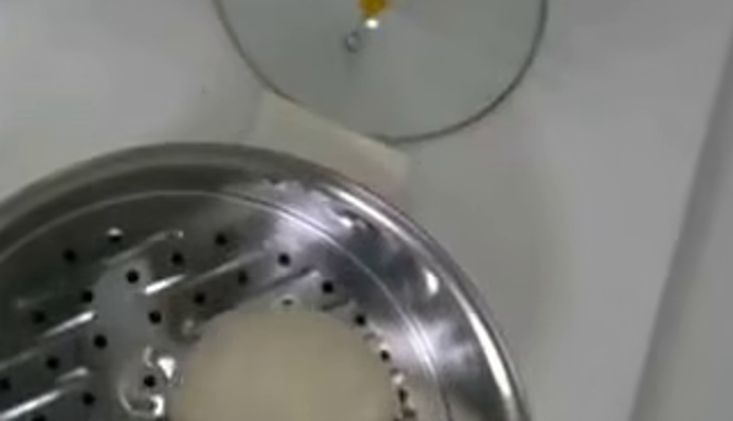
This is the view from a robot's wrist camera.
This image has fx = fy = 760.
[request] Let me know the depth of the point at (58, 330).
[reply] 340 millimeters.
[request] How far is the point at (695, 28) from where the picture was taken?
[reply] 737 millimeters.
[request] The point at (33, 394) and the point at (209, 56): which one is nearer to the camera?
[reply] The point at (33, 394).
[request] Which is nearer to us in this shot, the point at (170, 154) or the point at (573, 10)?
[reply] The point at (170, 154).
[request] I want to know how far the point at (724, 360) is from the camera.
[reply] 600 millimeters.
